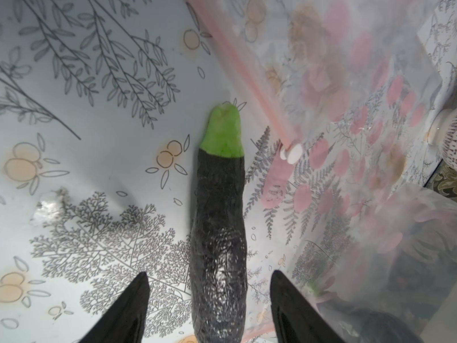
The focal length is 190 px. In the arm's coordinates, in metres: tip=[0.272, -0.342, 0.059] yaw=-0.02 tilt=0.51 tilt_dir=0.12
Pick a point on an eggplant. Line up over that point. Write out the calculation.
Eggplant: pixel (219, 222)
Spot straight below the gripper: (178, 230)
Offset right in the picture ≈ 0.016 m
Offset up in the picture ≈ 0.018 m
Picture right, in the arm's axes = (cos(yaw), sin(yaw)) = (cos(-0.02), sin(-0.02)) = (1.000, -0.020)
Picture up, in the arm's axes = (-sin(yaw), cos(yaw)) = (0.020, 1.000)
Move = offset right × picture right + offset up × picture up = 0.016 × (1.000, -0.020) + 0.018 × (0.020, 1.000) = (0.016, 0.018) m
Goal = tip + move = (0.272, -0.342) + (0.016, 0.018) = (0.288, -0.324) m
Length of the move = √(0.016² + 0.018²) = 0.024 m
Lined up to begin with (within 0.02 m)? 0.024 ≥ 0.02, so no
